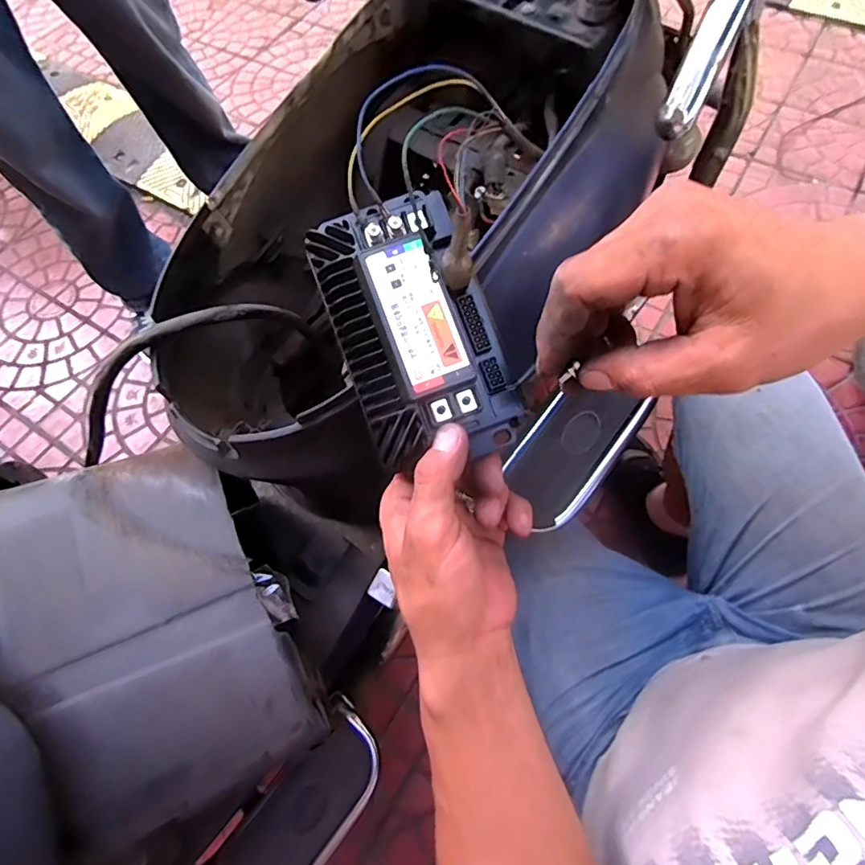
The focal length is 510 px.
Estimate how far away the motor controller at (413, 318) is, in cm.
31.5
